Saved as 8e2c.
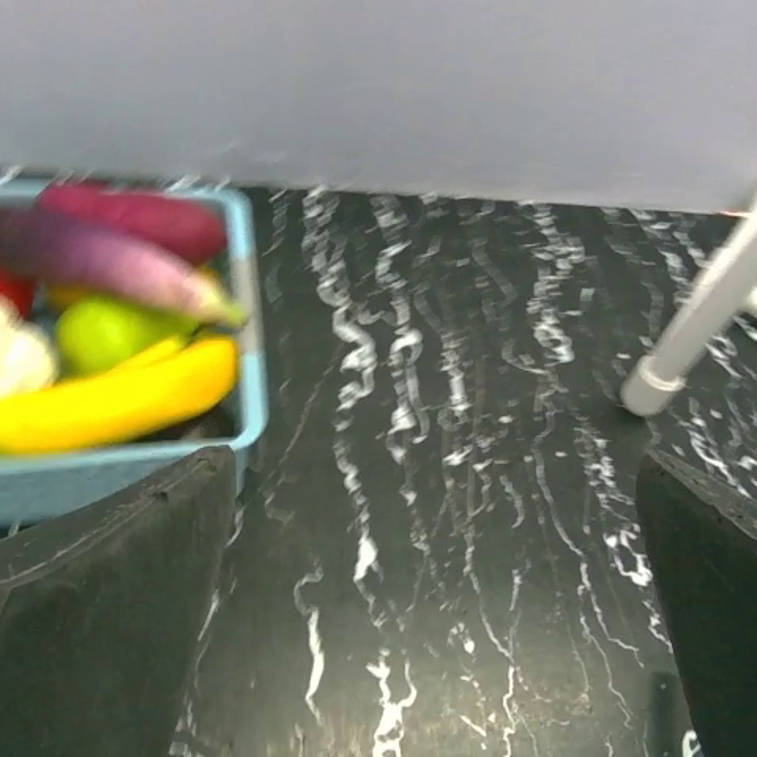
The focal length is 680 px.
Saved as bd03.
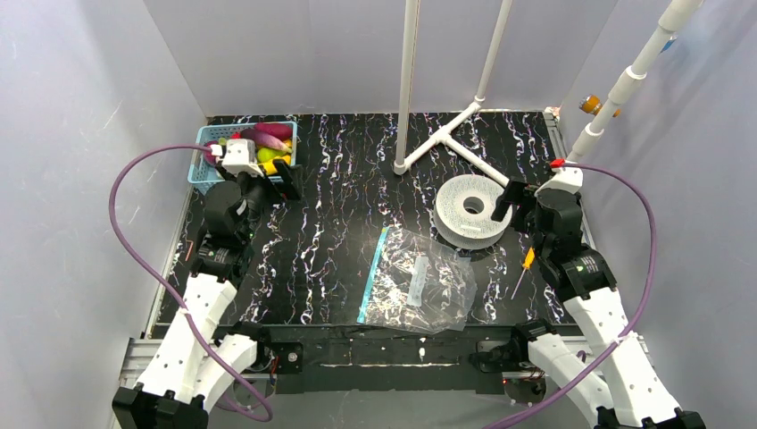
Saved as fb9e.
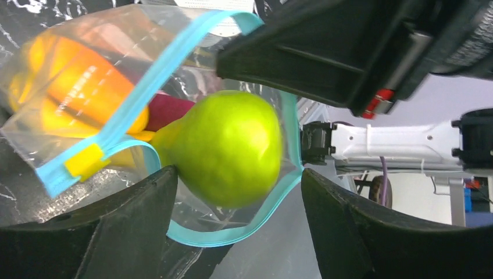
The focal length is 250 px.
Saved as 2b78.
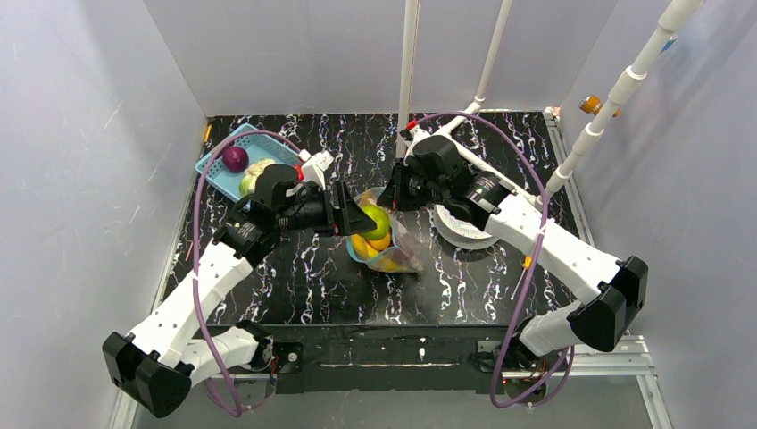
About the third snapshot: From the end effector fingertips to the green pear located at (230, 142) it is 1.0 in.
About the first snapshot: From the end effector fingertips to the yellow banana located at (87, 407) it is 10.6 in.
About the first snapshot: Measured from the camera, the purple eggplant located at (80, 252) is 15.5 in away.
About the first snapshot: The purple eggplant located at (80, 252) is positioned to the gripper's left.
